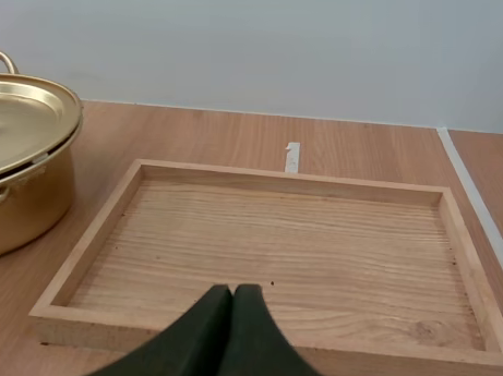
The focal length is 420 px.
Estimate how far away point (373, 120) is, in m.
0.48
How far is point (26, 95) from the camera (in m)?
0.34
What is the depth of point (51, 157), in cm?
27.1
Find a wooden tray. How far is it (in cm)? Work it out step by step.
Pixel: (369, 271)
Endpoints: (72, 250), (491, 292)
Span in pixels = √((491 − 72)² + (292 − 250)²) = 421 px
Real span ≈ 26.0 cm
Depth = focal length × real span / span in pixels = 420 × 26.0 / 421 = 25.9 cm
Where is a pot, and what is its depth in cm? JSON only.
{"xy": [4, 130], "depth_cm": 28.5}
